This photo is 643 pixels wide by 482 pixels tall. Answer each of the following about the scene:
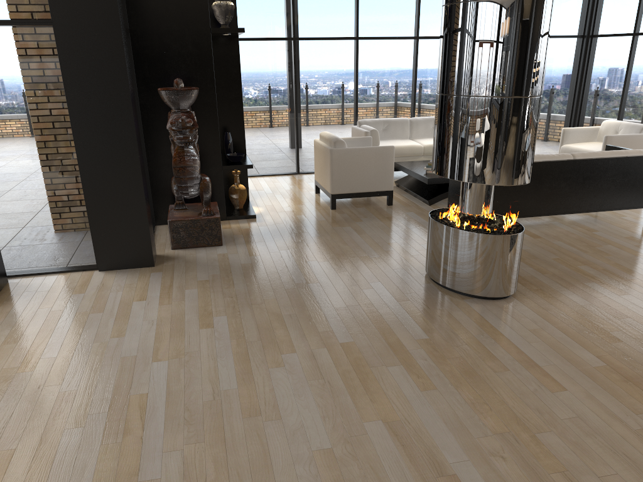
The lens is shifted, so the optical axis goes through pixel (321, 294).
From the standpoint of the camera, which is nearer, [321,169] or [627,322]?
[627,322]

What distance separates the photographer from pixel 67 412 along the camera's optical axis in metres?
3.00

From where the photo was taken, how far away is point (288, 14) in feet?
27.1

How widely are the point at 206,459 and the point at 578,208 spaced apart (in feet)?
16.2

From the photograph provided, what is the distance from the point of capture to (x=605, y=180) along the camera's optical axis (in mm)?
5861

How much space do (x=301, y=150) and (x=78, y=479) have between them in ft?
24.0

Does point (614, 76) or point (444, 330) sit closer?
point (444, 330)

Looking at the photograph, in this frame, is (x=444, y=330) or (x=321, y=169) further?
(x=321, y=169)

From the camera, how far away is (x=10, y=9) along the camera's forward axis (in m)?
4.21

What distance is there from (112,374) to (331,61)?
6833 mm

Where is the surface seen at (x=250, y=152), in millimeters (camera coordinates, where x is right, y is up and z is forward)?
(-1142, 2264, 8879)

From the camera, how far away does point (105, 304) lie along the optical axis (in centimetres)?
432

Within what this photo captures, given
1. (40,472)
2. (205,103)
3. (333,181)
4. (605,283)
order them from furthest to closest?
(333,181)
(205,103)
(605,283)
(40,472)

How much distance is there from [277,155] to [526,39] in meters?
5.84

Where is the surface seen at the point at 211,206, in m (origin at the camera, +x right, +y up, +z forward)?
(-1.17, 0.93, 5.91)

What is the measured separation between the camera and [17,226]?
4.81 meters

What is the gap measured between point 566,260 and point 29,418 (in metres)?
4.49

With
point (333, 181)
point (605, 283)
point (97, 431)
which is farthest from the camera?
point (333, 181)

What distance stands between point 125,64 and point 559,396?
157 inches

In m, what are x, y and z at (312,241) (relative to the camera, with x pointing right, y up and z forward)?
(-0.09, 0.54, 5.73)

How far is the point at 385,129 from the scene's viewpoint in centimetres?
885

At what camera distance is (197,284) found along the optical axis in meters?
4.70

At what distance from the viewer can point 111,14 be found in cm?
428
